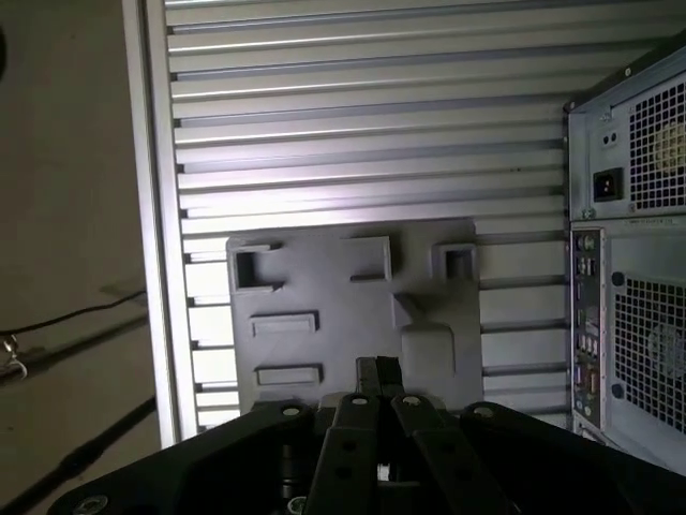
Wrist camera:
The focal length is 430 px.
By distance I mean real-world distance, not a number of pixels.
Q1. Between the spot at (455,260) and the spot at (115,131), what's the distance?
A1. Around 43.7 inches.

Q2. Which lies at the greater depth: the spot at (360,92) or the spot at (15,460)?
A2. Farther: the spot at (15,460)

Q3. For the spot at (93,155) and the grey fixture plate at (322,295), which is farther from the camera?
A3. I think the spot at (93,155).

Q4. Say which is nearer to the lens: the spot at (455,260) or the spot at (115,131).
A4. That would be the spot at (455,260).

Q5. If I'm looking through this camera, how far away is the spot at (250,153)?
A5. 14.5 inches from the camera.

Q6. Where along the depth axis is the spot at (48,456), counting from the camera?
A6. About 46.8 inches.

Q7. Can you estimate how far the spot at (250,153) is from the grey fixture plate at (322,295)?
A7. That's roughly 5.4 inches.

